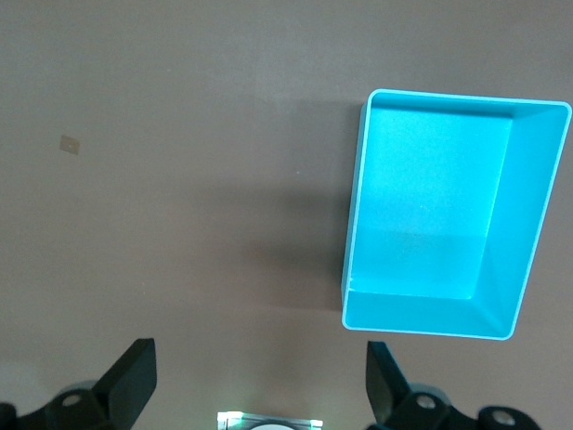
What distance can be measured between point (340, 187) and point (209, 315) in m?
0.312

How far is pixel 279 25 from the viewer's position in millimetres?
499

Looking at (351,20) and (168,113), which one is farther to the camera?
(168,113)

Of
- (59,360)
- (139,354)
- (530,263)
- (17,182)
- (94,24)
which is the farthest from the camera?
(59,360)

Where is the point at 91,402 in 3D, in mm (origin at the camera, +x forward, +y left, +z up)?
(107, 59, -57)

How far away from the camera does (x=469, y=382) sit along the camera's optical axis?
2.075ft

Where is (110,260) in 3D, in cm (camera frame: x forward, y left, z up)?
(59.9, 29.4, -7.6)

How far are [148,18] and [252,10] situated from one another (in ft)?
0.481

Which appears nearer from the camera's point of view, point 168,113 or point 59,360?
point 168,113

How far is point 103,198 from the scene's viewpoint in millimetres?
572

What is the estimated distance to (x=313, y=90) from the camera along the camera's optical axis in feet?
1.703

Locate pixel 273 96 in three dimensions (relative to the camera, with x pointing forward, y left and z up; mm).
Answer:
(523, 19, 173)

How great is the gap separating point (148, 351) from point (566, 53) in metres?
0.629

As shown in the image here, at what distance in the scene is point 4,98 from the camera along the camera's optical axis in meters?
0.538

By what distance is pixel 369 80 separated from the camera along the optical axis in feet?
1.683

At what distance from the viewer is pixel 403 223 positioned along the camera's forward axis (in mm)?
566

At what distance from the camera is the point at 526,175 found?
48.2 cm

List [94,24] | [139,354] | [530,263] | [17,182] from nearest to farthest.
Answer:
[139,354] < [530,263] < [94,24] < [17,182]

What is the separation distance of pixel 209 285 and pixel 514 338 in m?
0.529

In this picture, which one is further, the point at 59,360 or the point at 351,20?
the point at 59,360

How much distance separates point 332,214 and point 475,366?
1.249 feet

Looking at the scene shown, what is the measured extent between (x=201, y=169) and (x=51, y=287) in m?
0.342

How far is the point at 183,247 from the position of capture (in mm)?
588
